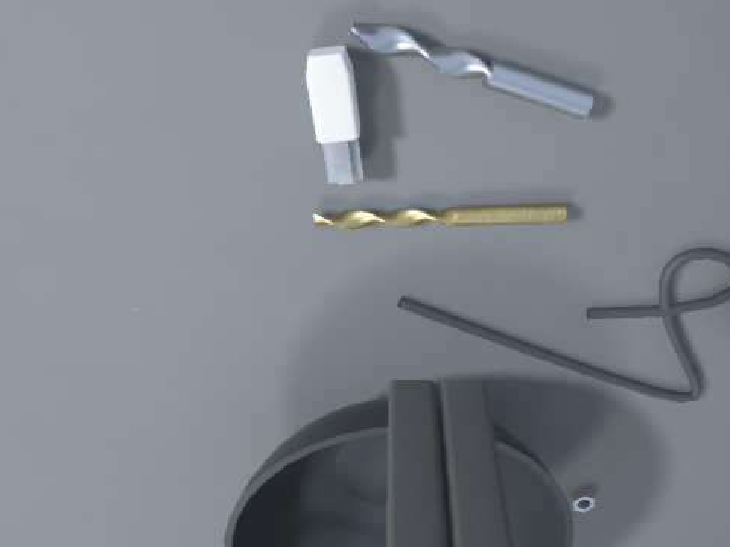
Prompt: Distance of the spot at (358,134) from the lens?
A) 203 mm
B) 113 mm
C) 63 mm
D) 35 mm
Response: A

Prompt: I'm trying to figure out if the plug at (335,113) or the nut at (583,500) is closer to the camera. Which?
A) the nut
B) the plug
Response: B

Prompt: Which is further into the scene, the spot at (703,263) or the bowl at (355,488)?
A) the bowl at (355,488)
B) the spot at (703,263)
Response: A

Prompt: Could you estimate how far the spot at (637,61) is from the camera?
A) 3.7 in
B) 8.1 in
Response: B

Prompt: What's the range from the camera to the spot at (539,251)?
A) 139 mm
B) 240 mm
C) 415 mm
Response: B

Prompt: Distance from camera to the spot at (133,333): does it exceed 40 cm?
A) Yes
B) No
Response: B

